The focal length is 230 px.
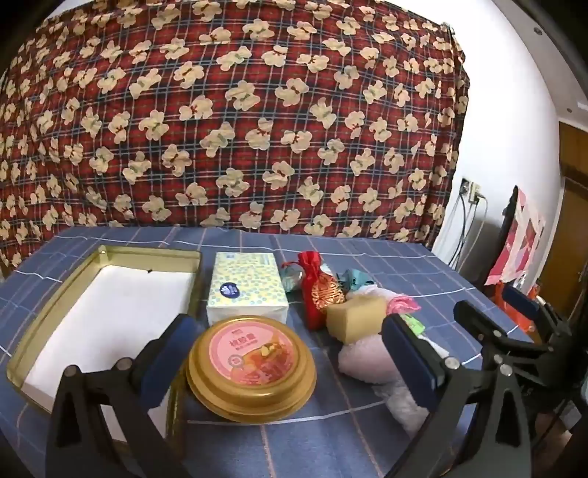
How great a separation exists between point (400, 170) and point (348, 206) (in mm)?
197

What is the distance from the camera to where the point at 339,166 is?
547 mm

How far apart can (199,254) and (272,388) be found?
0.230 meters

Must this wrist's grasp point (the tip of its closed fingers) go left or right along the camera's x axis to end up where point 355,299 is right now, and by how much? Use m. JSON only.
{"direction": "right", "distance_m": 0.082}

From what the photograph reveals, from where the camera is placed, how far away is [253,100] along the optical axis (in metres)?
0.403

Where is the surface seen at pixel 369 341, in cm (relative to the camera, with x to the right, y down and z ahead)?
(9.2, 10.0, 22.6)

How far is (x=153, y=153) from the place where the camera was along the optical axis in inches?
15.78

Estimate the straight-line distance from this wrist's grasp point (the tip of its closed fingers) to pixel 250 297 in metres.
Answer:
0.124

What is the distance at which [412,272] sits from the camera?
1.632 feet

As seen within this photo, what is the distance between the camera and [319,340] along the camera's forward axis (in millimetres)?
267

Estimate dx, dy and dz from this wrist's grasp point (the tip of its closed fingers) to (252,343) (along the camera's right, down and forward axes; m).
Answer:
(-0.031, 0.047, 0.057)

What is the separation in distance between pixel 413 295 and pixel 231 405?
395mm

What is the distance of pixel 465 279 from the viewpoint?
491 millimetres

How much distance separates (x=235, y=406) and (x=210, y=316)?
0.377ft

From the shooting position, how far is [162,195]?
0.459m

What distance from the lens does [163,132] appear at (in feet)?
1.253

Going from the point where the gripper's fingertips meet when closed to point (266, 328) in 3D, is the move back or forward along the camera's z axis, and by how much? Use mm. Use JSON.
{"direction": "forward", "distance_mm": 76}

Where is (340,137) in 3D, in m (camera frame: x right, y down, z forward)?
(0.132, -0.284, 0.500)

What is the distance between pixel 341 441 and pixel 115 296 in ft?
1.076

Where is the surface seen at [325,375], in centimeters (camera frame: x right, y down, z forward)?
(4.1, 13.5, 21.7)

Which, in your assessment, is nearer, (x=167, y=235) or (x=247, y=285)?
(x=247, y=285)

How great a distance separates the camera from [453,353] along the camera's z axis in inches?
9.79

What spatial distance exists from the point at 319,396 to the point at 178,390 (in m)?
0.135

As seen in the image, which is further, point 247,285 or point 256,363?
point 247,285

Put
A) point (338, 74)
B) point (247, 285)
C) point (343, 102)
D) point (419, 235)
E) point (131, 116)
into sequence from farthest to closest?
point (419, 235) > point (343, 102) > point (338, 74) > point (131, 116) > point (247, 285)

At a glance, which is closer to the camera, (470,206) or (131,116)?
(131,116)

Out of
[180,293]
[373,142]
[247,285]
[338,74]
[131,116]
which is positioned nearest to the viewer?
[247,285]
